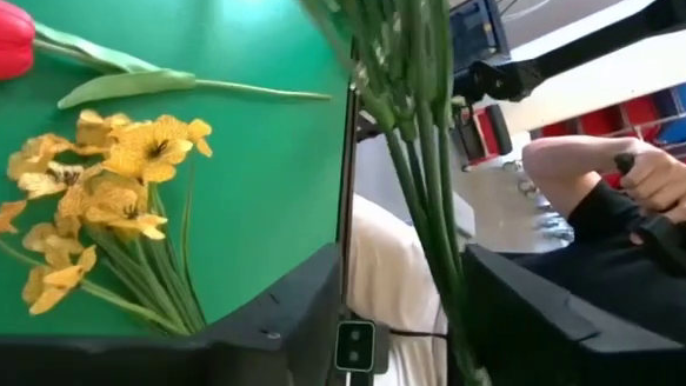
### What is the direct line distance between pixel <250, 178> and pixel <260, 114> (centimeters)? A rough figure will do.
roughly 7 cm

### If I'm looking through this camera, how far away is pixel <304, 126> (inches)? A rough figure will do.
The depth is 17 in.

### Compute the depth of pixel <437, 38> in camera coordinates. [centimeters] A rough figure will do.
8 cm.

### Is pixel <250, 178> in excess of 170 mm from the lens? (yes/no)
Yes.

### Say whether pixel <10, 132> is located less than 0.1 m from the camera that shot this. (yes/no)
No.

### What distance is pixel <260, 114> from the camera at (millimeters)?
Estimated at 380 mm.

